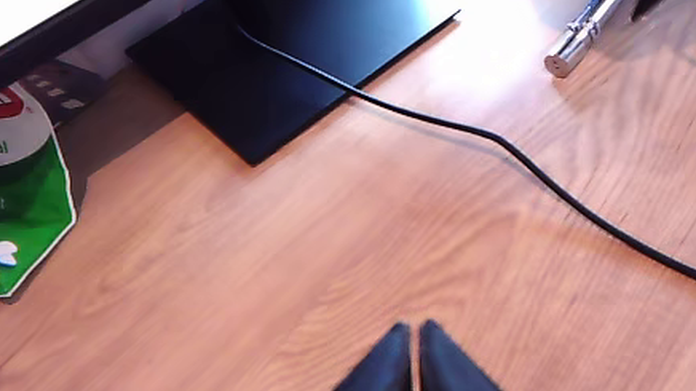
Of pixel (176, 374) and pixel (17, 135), pixel (17, 135) is higher.
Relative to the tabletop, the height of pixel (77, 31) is 11.3 cm.
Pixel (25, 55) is 11.6 cm above the tabletop.
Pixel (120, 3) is 11.4 cm above the tabletop.
